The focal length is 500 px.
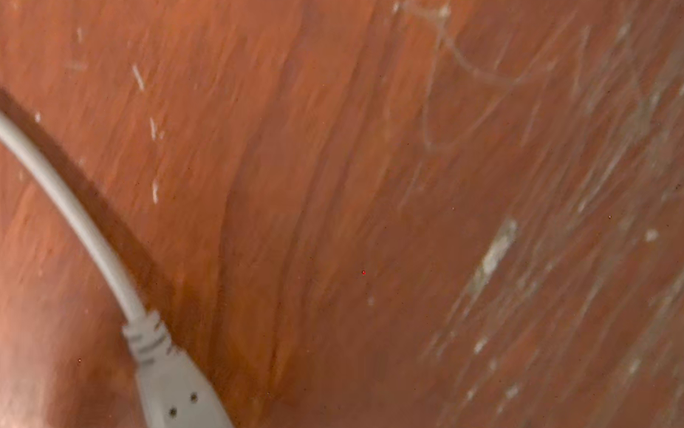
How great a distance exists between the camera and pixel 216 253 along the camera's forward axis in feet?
0.33

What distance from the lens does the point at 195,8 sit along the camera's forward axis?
93mm

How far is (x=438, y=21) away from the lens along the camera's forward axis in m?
0.11

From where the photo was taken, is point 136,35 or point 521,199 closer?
point 136,35

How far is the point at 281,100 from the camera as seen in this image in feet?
0.33

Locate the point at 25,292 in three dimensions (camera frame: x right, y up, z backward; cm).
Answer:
(-6.5, -1.6, -9.0)

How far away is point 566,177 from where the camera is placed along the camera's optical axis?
0.398 feet

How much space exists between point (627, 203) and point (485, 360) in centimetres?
4.1

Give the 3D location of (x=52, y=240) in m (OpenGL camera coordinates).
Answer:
(-0.058, -0.005, -0.090)

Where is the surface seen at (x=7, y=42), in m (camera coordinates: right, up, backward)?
(-0.064, 0.032, -0.082)

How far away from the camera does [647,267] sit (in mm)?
129

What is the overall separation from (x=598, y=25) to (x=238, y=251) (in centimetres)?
8.2

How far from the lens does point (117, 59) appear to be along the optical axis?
90mm

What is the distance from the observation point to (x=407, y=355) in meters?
0.12

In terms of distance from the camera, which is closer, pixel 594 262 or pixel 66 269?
pixel 66 269

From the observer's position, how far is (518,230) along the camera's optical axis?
120 mm

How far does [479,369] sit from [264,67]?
75 millimetres

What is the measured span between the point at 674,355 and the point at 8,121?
146mm

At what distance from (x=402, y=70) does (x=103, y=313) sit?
0.08 metres

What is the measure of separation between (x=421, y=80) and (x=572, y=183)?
37mm

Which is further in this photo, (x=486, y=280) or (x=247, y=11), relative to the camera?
(x=486, y=280)
